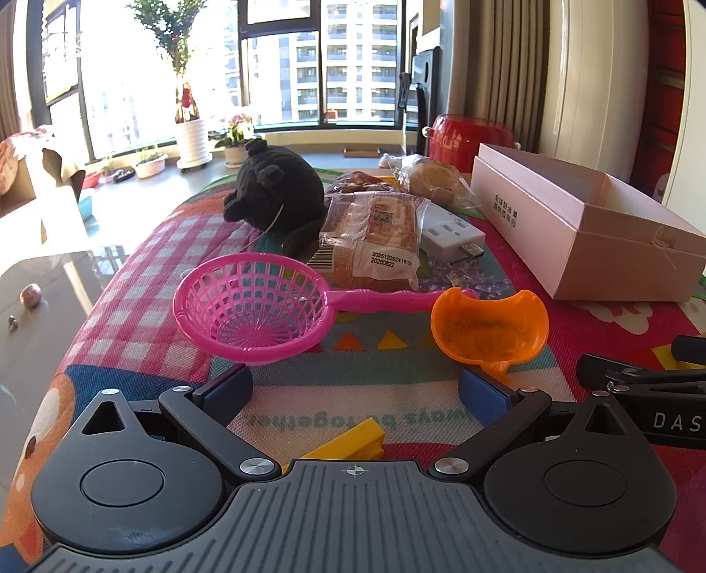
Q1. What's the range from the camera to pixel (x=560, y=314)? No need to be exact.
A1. roughly 0.19 m

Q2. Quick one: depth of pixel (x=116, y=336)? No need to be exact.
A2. roughly 0.17 m

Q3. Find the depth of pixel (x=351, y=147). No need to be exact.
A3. roughly 2.58 m

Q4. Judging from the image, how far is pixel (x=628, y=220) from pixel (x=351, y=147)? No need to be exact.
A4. roughly 2.69 m

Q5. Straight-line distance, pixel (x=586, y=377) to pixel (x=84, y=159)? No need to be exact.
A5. roughly 4.25 m

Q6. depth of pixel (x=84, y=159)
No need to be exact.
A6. roughly 2.55 m

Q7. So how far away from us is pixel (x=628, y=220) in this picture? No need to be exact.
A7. roughly 0.16 m

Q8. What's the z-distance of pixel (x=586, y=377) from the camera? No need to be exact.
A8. roughly 0.14 m

